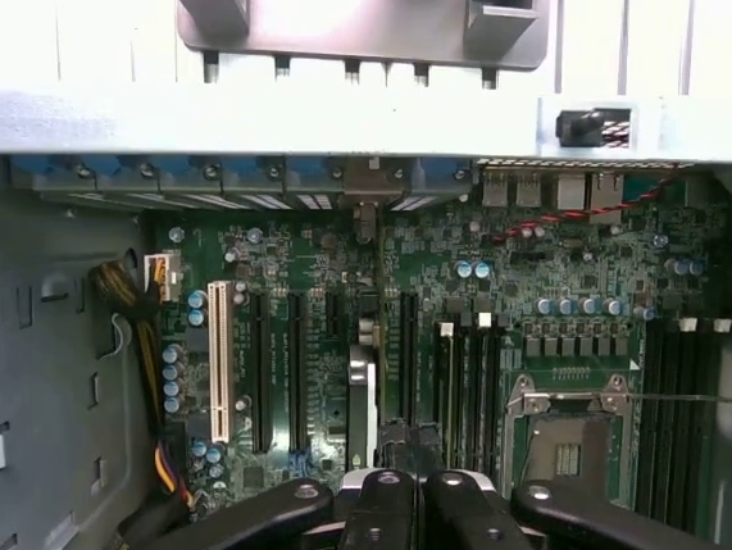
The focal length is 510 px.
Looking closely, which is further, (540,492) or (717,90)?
(717,90)

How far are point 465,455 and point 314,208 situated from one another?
0.538 ft

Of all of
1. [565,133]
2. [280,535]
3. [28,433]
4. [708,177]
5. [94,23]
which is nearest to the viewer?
[280,535]

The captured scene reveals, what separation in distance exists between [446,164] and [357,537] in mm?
114

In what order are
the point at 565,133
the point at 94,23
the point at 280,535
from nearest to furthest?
the point at 280,535, the point at 565,133, the point at 94,23

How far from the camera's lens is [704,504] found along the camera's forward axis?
0.969ft

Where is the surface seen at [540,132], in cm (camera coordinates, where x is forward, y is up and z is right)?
(13.0, 3.7, 4.5)

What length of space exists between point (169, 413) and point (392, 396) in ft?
0.408

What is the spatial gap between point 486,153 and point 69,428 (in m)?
0.192

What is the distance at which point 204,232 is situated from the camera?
0.910ft

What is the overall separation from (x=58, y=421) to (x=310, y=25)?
0.773 ft

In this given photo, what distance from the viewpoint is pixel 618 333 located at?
0.288m

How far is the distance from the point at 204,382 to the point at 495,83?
24.0cm

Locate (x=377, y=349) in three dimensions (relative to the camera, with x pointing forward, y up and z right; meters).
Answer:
(0.216, -0.032, 0.005)

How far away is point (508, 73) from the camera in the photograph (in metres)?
0.297

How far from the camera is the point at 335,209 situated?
0.912 ft

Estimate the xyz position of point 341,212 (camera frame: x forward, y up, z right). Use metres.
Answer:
(0.279, 0.034, -0.013)

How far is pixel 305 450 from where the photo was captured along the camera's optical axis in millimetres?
285

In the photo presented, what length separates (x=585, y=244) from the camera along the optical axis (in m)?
0.285

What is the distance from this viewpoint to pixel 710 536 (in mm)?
295

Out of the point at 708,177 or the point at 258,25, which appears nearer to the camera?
the point at 708,177

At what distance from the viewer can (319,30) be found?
0.948ft

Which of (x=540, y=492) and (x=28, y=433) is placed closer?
(x=540, y=492)
